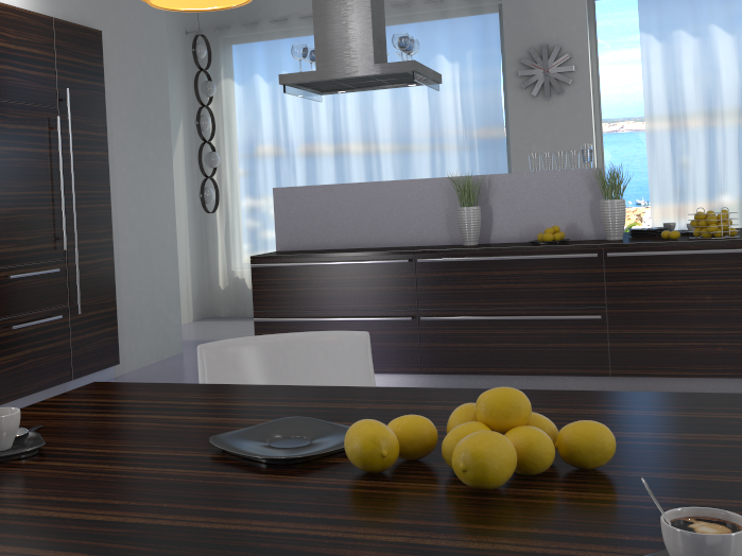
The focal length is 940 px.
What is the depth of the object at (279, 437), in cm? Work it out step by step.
Edges: (211, 443), (348, 428)
Physical span ≈ 23.0 cm
Span in pixels = sqrt((348 - 211)^2 + (443 - 428)^2) = 138 px
Distance = focal length * physical span / span in pixels = 940 * 23.0 / 138 = 156.7 cm
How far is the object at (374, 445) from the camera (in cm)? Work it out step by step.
Edges: (344, 445), (399, 445)
Physical span ≈ 8.1 cm
Span in pixels = 399 - 344 = 55 px
Distance = focal length * physical span / span in pixels = 940 * 8.1 / 55 = 138.4 cm
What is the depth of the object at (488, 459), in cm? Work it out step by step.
Edges: (452, 459), (516, 459)
Physical span ≈ 8.9 cm
Span in pixels = 516 - 452 = 64 px
Distance = focal length * physical span / span in pixels = 940 * 8.9 / 64 = 130.7 cm
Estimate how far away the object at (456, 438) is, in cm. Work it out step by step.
Edges: (444, 461), (484, 424)
Physical span ≈ 7.9 cm
Span in pixels = sqrt((484 - 444)^2 + (461 - 424)^2) = 54 px
Distance = focal length * physical span / span in pixels = 940 * 7.9 / 54 = 137.5 cm
